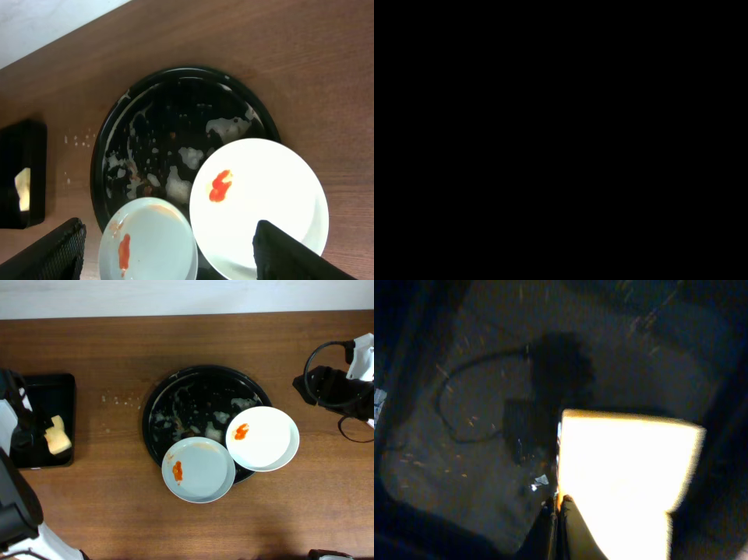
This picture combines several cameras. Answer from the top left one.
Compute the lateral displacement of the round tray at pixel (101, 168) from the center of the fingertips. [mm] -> left 139 mm
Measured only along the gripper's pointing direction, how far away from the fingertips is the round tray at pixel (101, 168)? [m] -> 0.377 m
